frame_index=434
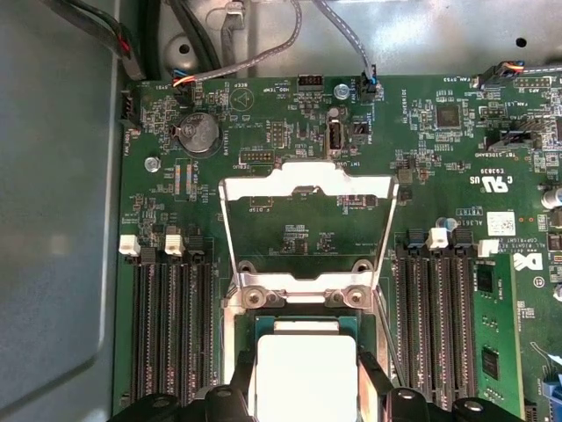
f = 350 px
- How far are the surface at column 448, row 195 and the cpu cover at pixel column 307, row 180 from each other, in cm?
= 6.9
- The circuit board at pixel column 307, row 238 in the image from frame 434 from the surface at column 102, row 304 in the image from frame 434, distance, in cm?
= 10.1
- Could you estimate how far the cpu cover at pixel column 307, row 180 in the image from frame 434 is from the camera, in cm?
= 16.4
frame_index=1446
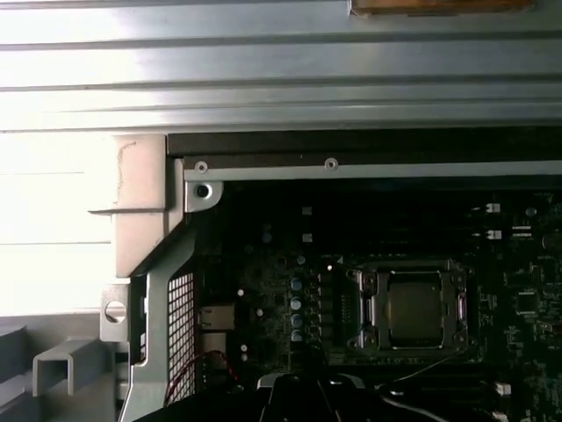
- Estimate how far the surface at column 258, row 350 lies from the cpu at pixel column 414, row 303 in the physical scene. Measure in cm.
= 12.7
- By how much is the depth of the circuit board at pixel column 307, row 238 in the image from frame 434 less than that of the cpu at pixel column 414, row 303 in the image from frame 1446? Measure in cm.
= 10.1
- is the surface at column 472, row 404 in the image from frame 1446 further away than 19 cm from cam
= Yes
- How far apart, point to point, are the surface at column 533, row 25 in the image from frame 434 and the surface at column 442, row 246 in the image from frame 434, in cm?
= 14.3
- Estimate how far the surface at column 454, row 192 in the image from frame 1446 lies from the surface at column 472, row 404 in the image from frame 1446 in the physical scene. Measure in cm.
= 16.6
